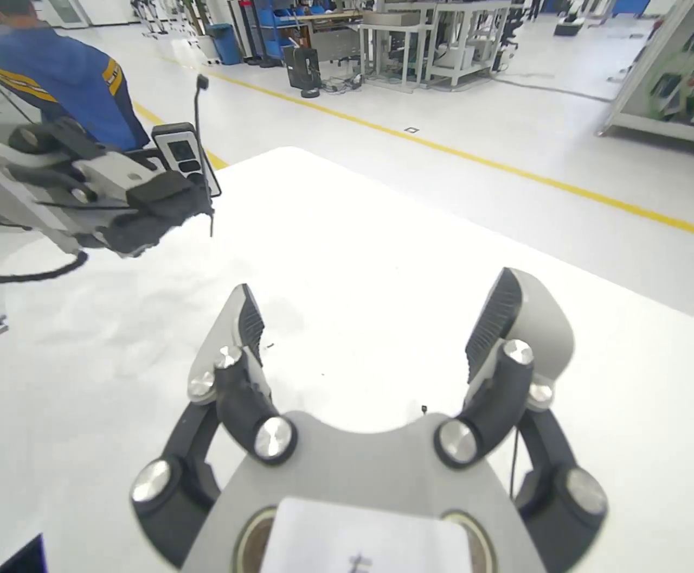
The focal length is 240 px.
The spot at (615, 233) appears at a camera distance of 4.5 ft.
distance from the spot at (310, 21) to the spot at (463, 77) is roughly 7.3 ft
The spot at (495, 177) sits 5.9 ft from the camera.
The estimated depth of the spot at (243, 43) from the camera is 13.2 ft.
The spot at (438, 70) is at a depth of 10.6 ft.
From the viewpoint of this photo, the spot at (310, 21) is 10.4 ft away.
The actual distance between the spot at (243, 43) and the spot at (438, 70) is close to 10.9 ft.
